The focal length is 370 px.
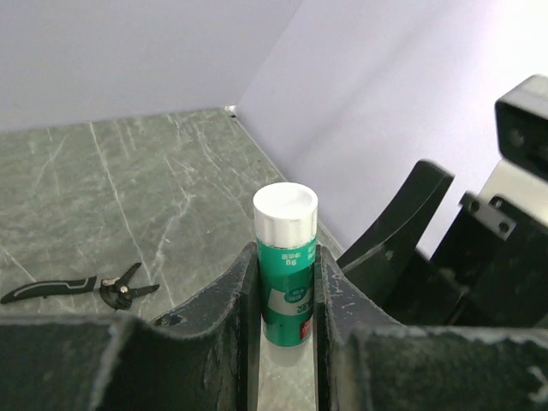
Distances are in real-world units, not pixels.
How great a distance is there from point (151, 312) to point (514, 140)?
49.1 cm

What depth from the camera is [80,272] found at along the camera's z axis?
50.9 centimetres

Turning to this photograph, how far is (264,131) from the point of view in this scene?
93.3 cm

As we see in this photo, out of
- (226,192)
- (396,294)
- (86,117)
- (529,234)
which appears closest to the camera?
(529,234)

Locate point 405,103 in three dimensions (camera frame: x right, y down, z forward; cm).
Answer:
(25.9, -20.2, 70.7)

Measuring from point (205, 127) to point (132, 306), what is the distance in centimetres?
44.4

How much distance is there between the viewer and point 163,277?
56.5 centimetres

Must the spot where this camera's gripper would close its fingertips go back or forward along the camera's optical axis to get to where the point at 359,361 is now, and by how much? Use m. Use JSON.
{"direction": "back", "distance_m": 0.117}

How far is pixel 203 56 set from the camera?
72.9 centimetres

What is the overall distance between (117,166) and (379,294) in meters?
0.547

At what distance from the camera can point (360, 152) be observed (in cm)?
79.4

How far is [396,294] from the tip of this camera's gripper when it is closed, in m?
0.104

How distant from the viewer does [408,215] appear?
0.644 ft

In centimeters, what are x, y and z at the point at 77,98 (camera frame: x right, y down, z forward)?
(-31.3, -17.1, 61.9)

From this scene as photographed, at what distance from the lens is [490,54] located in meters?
0.598

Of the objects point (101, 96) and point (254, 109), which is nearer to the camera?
point (101, 96)

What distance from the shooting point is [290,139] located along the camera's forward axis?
893 millimetres

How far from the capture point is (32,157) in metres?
0.572

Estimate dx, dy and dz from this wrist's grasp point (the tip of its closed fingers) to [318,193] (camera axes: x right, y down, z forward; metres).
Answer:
(0.101, -0.046, 0.742)

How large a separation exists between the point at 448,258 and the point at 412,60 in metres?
0.587

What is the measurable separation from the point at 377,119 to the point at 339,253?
0.997 ft

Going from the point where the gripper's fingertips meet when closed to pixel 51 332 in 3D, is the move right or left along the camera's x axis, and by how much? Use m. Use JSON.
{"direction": "left", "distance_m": 0.028}

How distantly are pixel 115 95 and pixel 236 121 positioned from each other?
1.038 ft

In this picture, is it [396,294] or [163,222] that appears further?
[163,222]

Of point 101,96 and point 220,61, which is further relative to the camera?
point 220,61

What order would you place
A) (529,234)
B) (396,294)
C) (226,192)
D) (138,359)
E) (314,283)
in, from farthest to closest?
(226,192) → (396,294) → (529,234) → (314,283) → (138,359)

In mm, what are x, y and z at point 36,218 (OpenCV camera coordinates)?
(-316, 18, 521)
